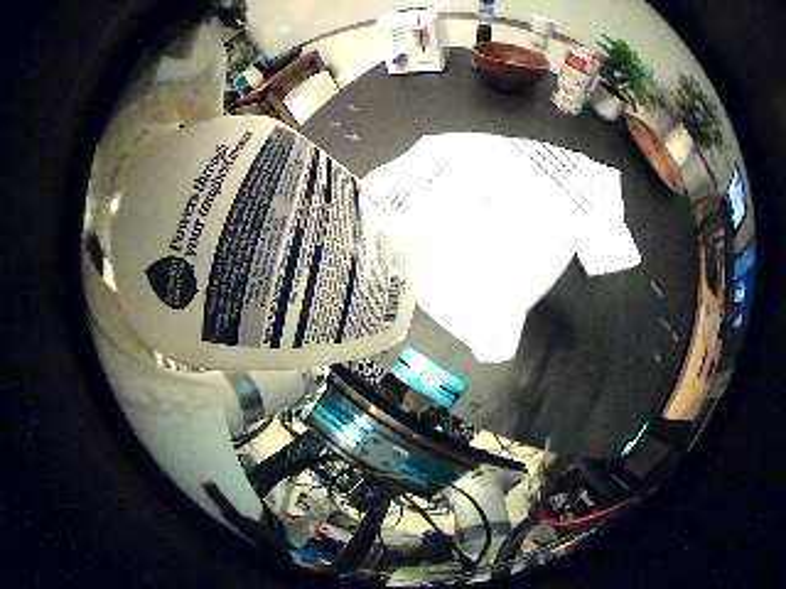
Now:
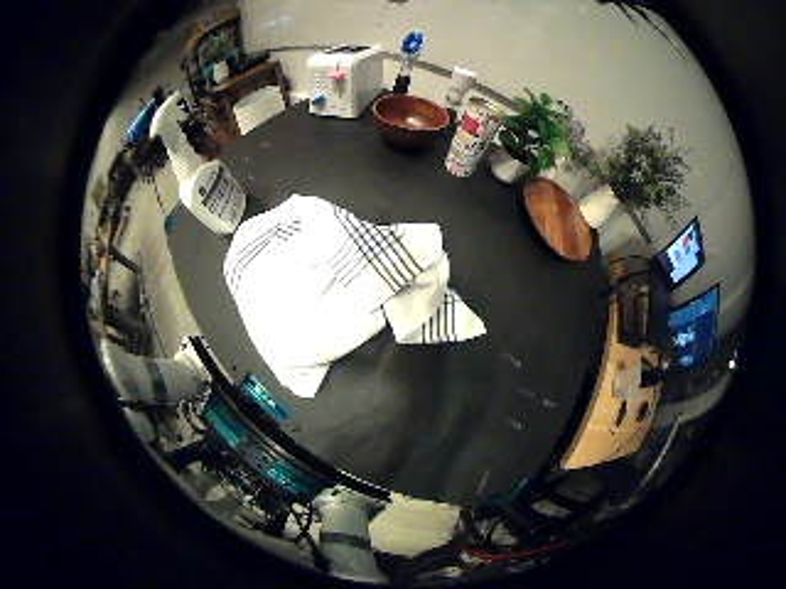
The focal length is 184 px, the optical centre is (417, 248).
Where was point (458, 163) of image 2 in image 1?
[568, 100]
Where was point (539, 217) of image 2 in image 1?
[646, 150]
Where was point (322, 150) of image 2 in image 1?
[427, 100]
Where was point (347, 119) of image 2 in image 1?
[433, 72]
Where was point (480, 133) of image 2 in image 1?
[588, 71]
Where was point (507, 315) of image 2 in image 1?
[648, 244]
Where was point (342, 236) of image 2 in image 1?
[520, 162]
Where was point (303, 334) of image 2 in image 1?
[493, 282]
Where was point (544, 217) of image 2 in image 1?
[649, 151]
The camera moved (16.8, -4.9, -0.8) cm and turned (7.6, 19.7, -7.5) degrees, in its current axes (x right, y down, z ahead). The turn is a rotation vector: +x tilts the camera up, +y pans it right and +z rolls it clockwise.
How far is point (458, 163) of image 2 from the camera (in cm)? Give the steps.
In image 1: (568, 100)
Lens distortion: too large to triangulate
Depth ≈ 39.9 cm
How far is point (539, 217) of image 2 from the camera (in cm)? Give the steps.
In image 1: (646, 150)
Lens distortion: too large to triangulate
Depth ≈ 38.7 cm
